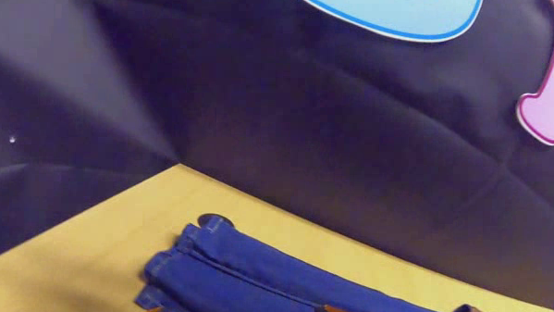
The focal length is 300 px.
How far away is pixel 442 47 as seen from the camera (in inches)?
11.58

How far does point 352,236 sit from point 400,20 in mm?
354

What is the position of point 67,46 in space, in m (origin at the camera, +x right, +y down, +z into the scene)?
(-0.268, -0.173, 0.295)

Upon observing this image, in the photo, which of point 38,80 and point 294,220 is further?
point 294,220

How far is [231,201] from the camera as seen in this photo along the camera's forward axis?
411 mm

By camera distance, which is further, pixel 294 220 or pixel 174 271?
pixel 294 220

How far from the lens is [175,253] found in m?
0.276

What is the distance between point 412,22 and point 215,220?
360 mm

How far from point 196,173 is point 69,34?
0.304 metres

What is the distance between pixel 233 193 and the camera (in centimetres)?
42.9

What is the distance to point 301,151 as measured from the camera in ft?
1.268

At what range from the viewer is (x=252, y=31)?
1.040 feet

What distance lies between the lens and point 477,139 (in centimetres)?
33.4

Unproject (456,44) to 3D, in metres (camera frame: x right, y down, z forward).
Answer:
(0.220, -0.156, 0.288)

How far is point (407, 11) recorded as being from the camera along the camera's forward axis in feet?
0.927

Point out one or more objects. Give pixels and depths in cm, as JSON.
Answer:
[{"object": "jeans", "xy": [247, 285], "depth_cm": 27.6}]

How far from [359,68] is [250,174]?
220mm
